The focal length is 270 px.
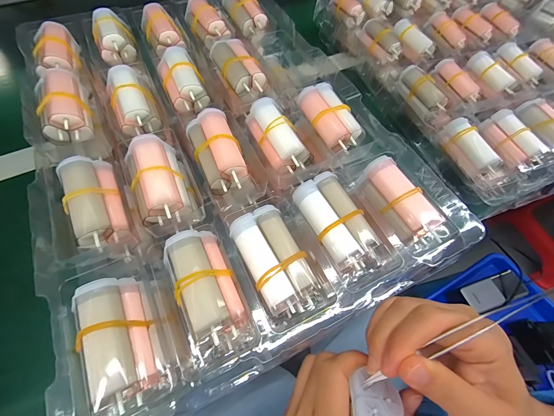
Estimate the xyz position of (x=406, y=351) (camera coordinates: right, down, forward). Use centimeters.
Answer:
(7.4, 8.2, 15.4)

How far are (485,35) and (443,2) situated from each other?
9.7 centimetres

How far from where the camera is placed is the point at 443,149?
0.996 ft

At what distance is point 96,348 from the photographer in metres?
0.142

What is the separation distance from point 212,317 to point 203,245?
48 mm

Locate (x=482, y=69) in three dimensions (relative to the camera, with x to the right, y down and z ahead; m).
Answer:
(0.268, -0.181, 0.351)

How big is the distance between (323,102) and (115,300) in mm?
218

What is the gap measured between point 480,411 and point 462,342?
0.115ft

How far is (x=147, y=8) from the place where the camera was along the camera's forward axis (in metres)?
0.303

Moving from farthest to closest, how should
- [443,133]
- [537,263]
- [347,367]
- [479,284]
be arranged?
[537,263] → [479,284] → [443,133] → [347,367]

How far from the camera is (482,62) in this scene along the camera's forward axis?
35.0 centimetres

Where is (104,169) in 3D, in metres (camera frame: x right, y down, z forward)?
(-0.131, -0.029, 0.204)

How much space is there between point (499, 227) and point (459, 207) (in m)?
1.131

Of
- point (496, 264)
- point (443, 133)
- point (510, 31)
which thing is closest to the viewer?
point (443, 133)

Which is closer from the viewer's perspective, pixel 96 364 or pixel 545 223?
pixel 96 364

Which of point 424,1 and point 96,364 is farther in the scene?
point 424,1

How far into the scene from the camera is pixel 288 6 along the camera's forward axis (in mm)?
1338

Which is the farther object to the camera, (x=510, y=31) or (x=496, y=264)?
(x=496, y=264)

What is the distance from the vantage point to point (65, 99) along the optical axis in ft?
0.723

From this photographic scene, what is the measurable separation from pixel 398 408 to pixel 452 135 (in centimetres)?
26.4

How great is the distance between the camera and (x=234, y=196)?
0.238 m

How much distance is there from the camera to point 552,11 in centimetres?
43.3

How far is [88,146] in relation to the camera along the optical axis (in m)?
0.253
